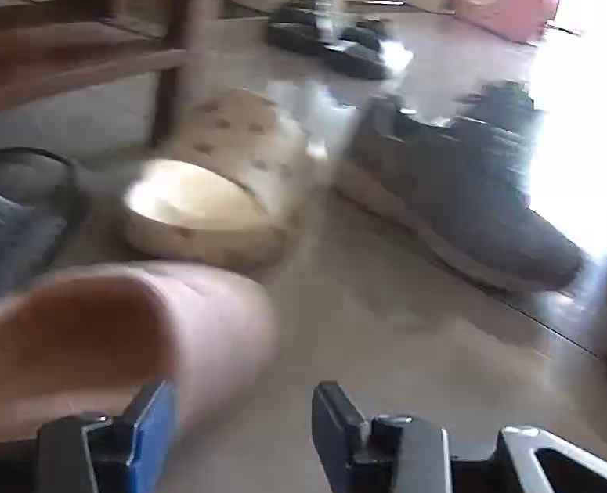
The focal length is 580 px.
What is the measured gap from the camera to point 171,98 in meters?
0.470

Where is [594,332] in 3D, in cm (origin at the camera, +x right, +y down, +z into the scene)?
(23.5, 6.7, 42.7)

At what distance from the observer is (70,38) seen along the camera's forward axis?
40.1 cm

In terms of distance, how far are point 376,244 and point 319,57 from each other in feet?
1.754

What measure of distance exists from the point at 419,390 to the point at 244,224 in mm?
143

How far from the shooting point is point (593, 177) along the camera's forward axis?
80.4 cm

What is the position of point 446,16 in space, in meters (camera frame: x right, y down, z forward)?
(0.514, -0.808, 1.909)

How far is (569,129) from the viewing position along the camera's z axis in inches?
39.61

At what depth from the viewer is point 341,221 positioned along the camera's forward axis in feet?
1.544

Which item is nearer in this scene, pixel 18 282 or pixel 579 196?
pixel 18 282

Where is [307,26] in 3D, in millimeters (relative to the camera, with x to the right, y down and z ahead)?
(11, -363, 920)

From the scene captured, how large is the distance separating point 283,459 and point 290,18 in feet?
2.689

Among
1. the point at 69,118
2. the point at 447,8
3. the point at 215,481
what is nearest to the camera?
the point at 215,481

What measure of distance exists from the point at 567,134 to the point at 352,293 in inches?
30.49

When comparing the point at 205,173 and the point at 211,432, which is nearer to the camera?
the point at 211,432

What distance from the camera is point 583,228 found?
24.28 inches

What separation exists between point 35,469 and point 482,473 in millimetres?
71

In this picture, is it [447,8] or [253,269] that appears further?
[447,8]

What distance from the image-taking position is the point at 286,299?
1.202 feet

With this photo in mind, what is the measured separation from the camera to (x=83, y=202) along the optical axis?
0.358 metres

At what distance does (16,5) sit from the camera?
0.461 metres

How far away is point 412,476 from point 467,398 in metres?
0.269

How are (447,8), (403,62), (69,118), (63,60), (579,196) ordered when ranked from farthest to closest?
(447,8), (403,62), (579,196), (69,118), (63,60)
